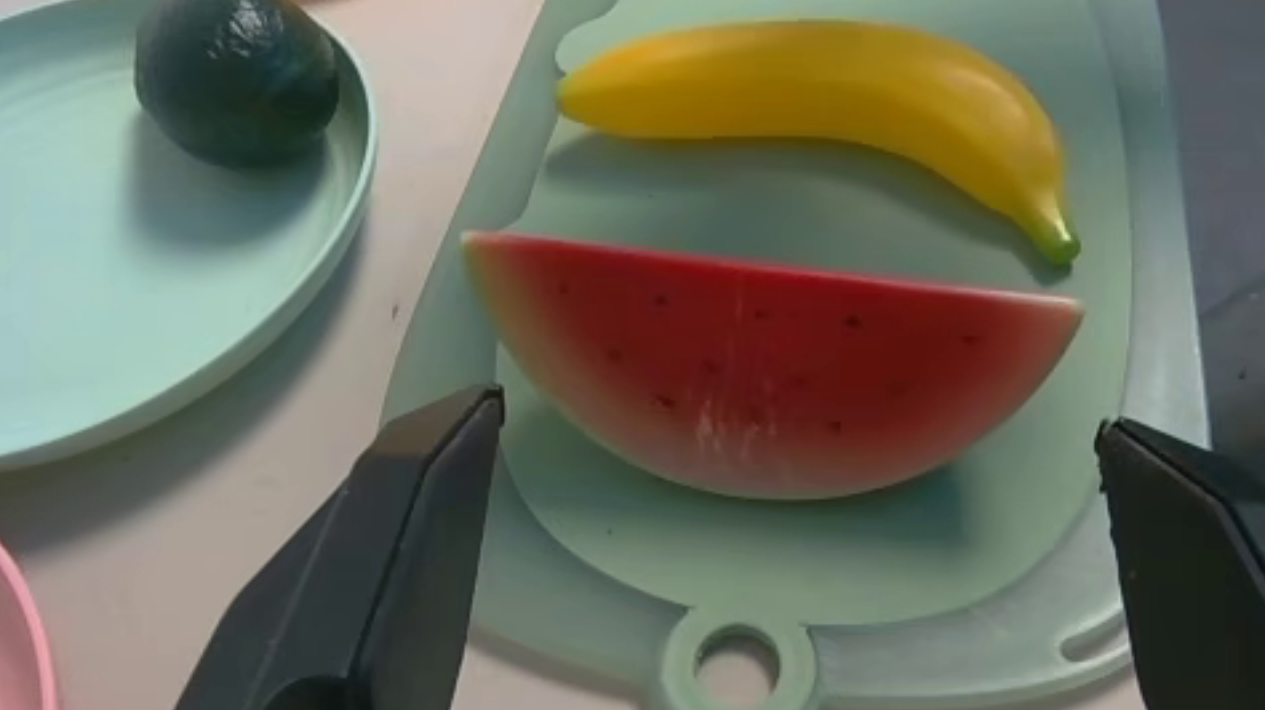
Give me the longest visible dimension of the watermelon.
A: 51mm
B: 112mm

B: 112mm

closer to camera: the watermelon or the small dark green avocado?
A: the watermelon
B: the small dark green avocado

A: the watermelon

